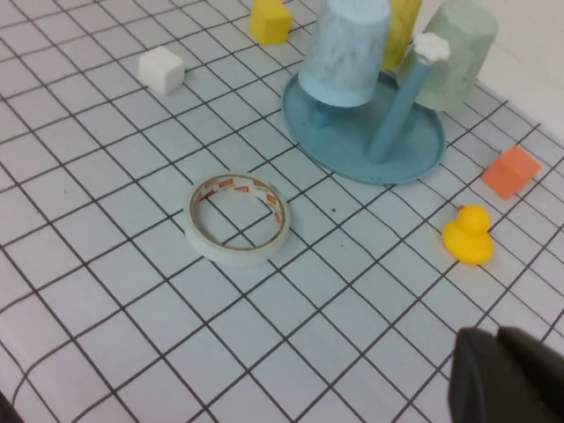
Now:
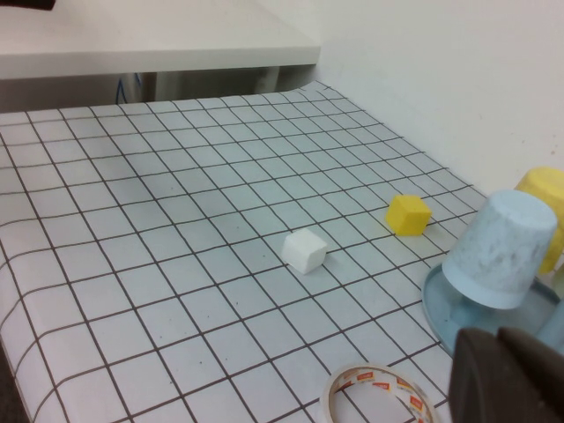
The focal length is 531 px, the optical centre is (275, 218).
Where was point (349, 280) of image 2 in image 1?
[211, 96]
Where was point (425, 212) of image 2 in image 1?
[285, 18]
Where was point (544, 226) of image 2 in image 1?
[375, 18]
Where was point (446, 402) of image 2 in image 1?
[300, 195]
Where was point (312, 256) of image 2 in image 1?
[169, 75]
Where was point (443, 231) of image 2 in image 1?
[307, 35]
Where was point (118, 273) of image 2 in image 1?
out of view
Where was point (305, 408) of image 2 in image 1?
[172, 217]
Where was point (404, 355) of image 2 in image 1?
[264, 160]
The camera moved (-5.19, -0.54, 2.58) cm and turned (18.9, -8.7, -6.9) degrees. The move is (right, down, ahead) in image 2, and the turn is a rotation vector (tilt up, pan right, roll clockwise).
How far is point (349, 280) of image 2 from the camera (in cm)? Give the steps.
Match in image 1: (211, 96)
Lens distortion: small
Without the rotation = (211, 96) rotated by (-18.9, 8.7, 6.9) degrees = (297, 272)
Parallax in x = 297 - 349 = -52 px
Pixels from centre = 297 - 275 = 22 px
Depth = (focal length * move right - pixels from centre * move ahead) / parallax = (531 * (-5.19) - 22 * 2.58) / (-52) = (-2755.89 - 56.76) / (-52) = -2812.65 / (-52) = 54.1 cm
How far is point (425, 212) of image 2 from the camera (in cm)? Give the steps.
Match in image 1: (285, 18)
Lens distortion: small
Without the rotation = (285, 18) rotated by (-18.9, 8.7, 6.9) degrees = (376, 207)
Parallax in x = 376 - 425 = -49 px
Pixels from centre = 376 - 275 = 101 px
Depth = (focal length * move right - pixels from centre * move ahead) / parallax = (531 * (-5.19) - 101 * 2.58) / (-49) = (-2755.89 - 260.58) / (-49) = -3016.47 / (-49) = 61.6 cm
